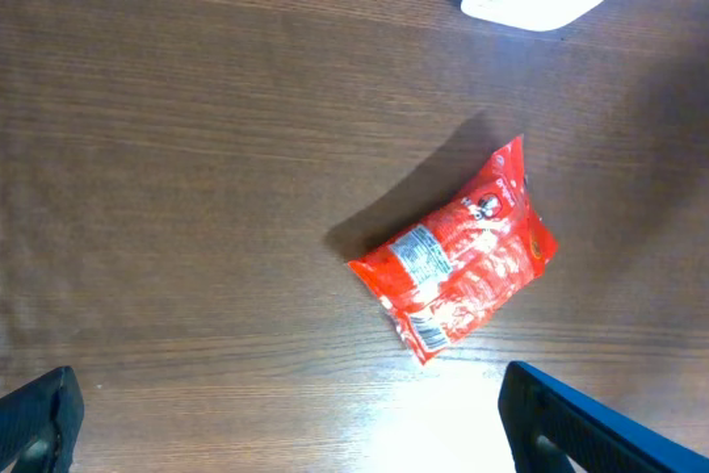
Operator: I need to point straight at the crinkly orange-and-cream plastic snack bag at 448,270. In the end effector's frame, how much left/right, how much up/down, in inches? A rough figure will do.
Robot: Right 4 in, then down 3 in
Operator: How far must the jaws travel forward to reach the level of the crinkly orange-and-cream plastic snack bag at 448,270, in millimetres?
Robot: Approximately 199 mm
